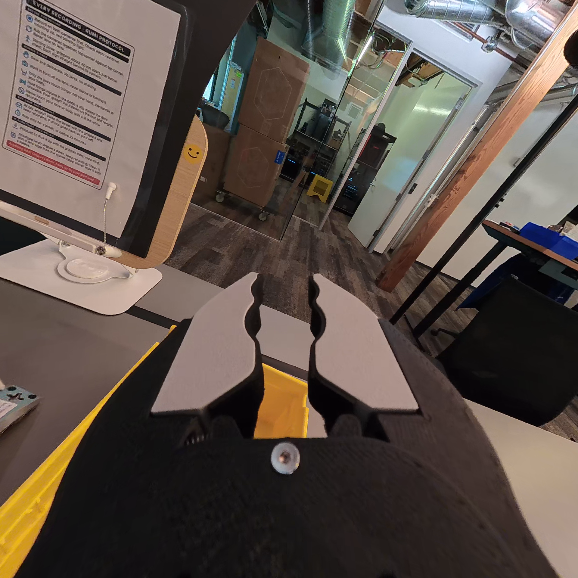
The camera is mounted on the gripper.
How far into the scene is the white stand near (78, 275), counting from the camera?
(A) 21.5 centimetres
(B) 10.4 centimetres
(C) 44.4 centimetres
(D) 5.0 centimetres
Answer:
C
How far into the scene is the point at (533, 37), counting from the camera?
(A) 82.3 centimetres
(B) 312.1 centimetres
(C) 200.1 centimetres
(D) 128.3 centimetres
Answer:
C
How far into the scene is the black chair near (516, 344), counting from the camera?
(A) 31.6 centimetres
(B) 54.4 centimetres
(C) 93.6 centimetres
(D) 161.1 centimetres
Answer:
C
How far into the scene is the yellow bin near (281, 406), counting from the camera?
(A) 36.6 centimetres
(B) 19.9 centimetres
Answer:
A
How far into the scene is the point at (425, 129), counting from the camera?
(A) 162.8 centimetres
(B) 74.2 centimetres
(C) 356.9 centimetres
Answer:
C
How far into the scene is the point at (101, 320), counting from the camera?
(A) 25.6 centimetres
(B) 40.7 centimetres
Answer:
B
